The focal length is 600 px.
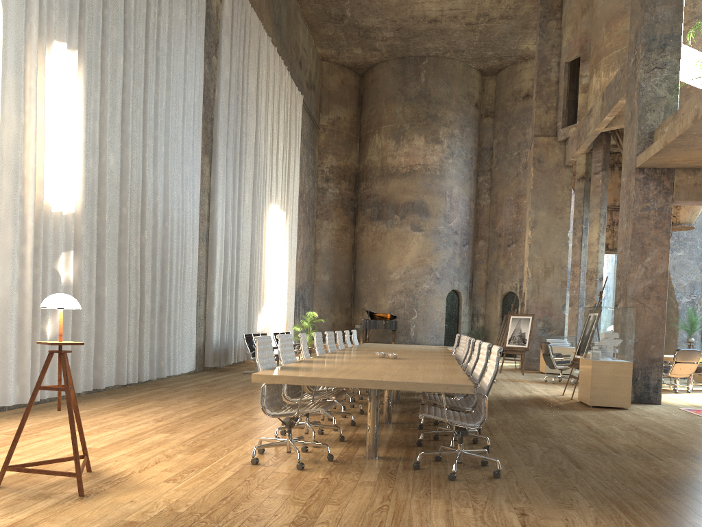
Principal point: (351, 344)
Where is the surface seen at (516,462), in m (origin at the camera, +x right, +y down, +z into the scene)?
(1.45, 1.02, 5.26)

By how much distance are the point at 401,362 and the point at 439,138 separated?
19.3 m

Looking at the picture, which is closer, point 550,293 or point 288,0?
point 550,293

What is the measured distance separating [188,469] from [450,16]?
66.5 ft

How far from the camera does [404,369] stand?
17.7ft

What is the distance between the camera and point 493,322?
2455 centimetres

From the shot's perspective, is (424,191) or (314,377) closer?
(314,377)

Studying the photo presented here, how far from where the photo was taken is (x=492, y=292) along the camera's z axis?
2469 centimetres

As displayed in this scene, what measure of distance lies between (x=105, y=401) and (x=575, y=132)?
13.3 meters

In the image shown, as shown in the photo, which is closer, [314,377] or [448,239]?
[314,377]

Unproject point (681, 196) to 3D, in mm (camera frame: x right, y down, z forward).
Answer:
(5346, -2402, 9758)

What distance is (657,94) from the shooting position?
32.0ft

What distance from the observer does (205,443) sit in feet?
18.2

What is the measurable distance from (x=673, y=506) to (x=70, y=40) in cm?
827

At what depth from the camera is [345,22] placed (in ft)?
68.7

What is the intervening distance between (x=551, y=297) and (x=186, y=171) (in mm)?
10468

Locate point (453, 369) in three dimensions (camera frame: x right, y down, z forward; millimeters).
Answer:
(955, 228, 5614)

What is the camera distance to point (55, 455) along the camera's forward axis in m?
4.85

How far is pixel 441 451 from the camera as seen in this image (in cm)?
486

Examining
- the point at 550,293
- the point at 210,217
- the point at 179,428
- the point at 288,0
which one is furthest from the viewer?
the point at 288,0

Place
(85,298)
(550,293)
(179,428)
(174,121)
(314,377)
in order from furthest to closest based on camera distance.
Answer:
(550,293), (174,121), (85,298), (179,428), (314,377)

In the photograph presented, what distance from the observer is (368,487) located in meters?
4.28

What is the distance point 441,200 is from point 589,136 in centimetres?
988
